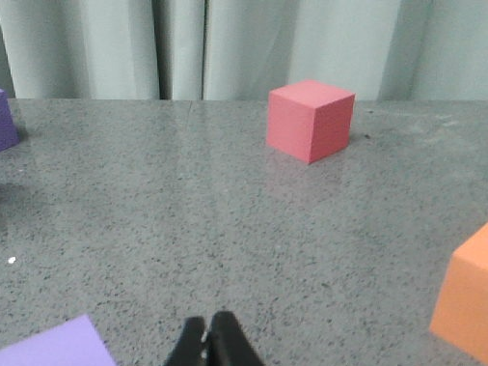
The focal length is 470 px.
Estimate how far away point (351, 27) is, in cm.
57.8
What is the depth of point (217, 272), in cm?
34.4
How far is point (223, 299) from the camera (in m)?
0.322
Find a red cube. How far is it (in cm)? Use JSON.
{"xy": [310, 111], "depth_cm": 45.3}
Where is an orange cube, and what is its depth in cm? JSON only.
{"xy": [476, 316], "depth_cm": 26.7}
